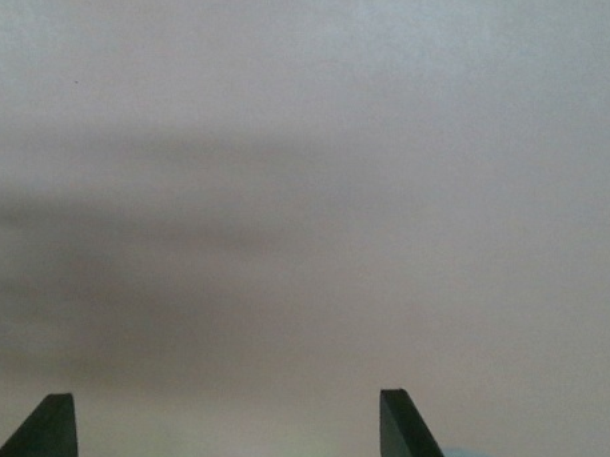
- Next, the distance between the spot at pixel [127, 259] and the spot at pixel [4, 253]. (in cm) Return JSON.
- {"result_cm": 16.2}
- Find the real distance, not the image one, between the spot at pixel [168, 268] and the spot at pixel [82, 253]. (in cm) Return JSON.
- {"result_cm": 11.1}
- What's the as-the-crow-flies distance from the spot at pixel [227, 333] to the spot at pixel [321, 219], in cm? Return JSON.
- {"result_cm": 19.0}
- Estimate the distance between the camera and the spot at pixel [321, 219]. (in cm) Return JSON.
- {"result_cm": 59.9}
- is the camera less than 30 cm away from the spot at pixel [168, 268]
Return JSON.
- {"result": false}
